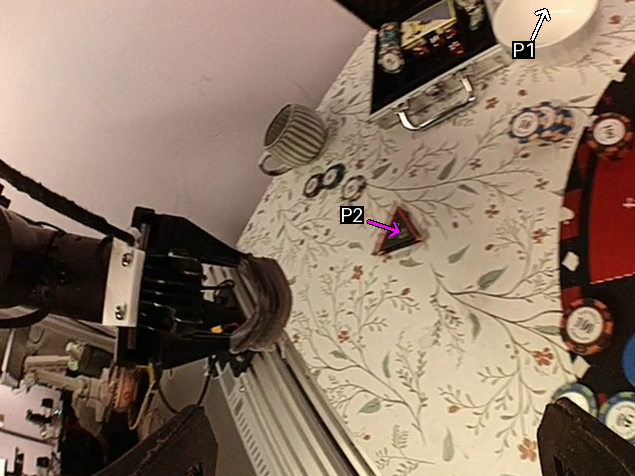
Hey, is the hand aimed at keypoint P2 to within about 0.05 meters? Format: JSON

{"value": false}

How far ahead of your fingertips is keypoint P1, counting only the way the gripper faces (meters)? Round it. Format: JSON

{"value_m": 0.35}

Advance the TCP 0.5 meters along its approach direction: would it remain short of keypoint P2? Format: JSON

{"value": false}

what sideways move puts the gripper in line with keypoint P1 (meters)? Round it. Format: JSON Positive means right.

{"right_m": 0.19}

